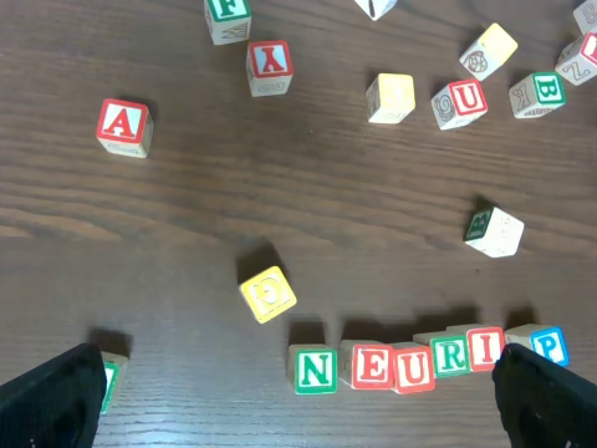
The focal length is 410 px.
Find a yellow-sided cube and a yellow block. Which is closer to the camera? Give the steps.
Yellow-sided cube: pixel (266, 291), depth ≈ 27.8 cm
Yellow block: pixel (496, 41), depth ≈ 34.7 cm
Depths: 27.8 < 34.7
Answer: yellow-sided cube
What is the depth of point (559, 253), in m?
0.363
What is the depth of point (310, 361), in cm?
27.6
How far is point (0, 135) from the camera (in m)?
0.289
